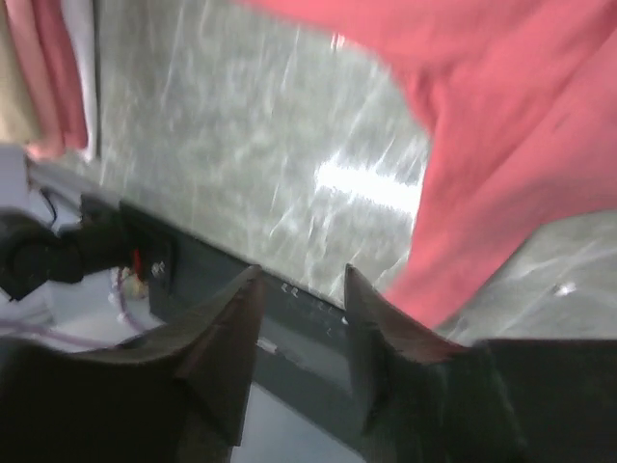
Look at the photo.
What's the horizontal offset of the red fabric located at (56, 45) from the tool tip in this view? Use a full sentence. The lateral shift required before the jaws line up with the red fabric located at (56, 45) is 0.274 meters to the left.
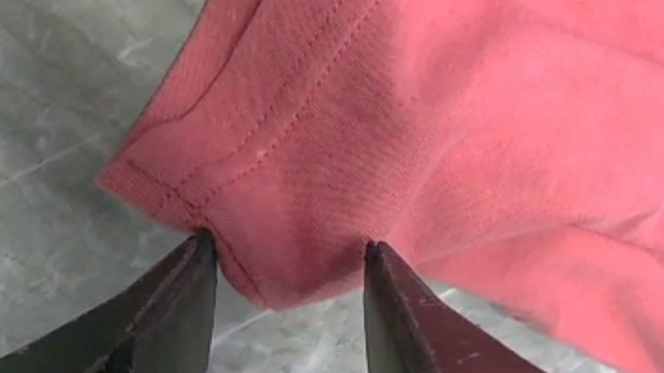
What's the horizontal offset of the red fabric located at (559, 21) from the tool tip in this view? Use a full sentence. The lateral shift required before the jaws line up with the red fabric located at (559, 21) is 0.073 meters to the right.
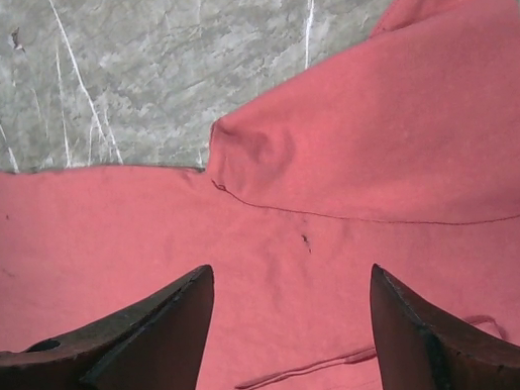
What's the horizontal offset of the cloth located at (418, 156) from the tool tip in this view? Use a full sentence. The lateral shift required before the jaws line up with the cloth located at (418, 156) is 0.072 meters to the right.
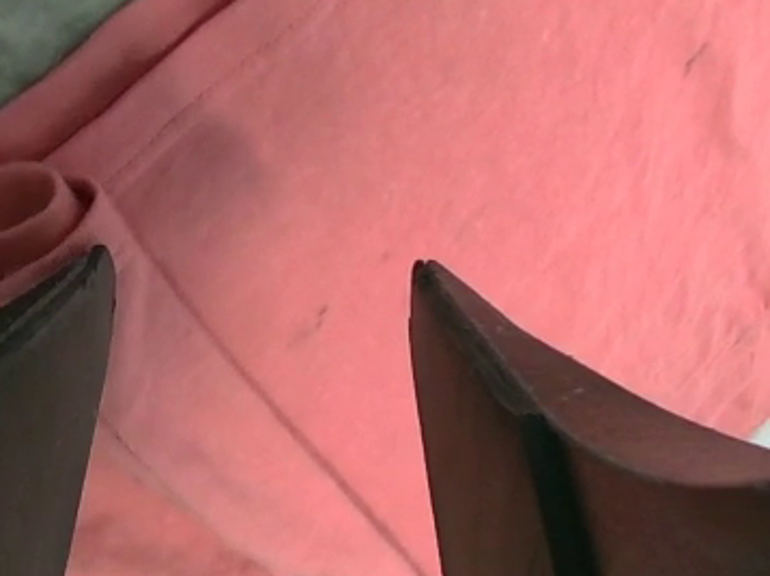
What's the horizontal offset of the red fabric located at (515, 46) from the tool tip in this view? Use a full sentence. The lateral shift required before the jaws line up with the red fabric located at (515, 46) is 0.066 meters to the right.
